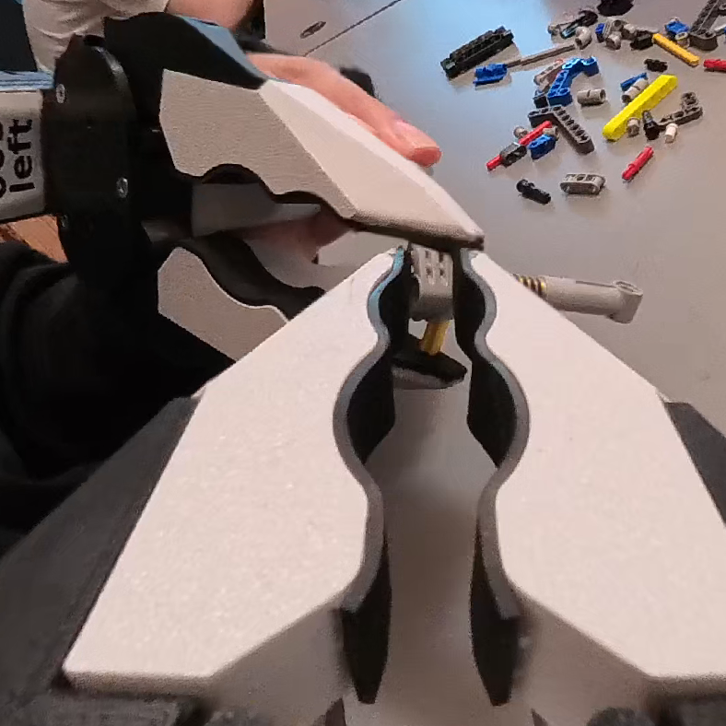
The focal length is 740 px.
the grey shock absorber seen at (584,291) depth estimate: 15.0 cm
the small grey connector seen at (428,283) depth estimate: 14.6 cm
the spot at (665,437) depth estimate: 8.6 cm
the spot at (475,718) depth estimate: 22.6 cm
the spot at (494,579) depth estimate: 7.3 cm
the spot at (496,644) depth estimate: 7.8 cm
